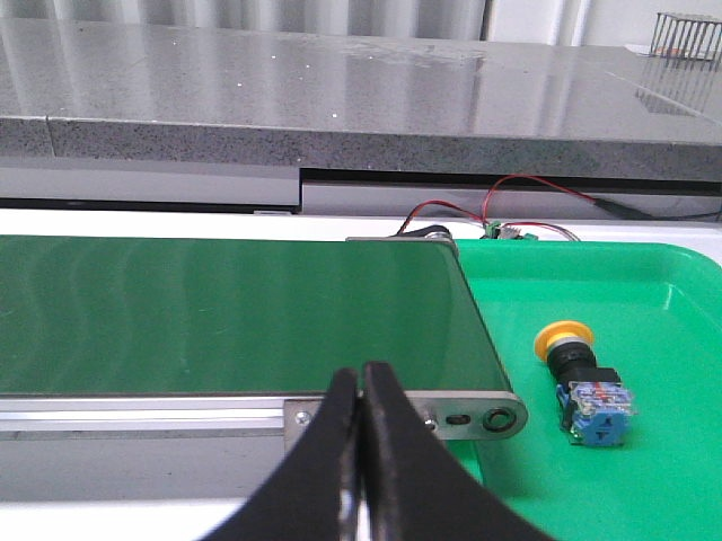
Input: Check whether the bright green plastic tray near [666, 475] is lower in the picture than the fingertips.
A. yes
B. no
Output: A
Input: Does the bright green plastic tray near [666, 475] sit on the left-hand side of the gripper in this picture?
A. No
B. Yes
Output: A
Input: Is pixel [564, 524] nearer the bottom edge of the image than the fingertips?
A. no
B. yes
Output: B
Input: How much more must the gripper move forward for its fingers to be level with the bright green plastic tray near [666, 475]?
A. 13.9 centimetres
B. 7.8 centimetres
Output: A
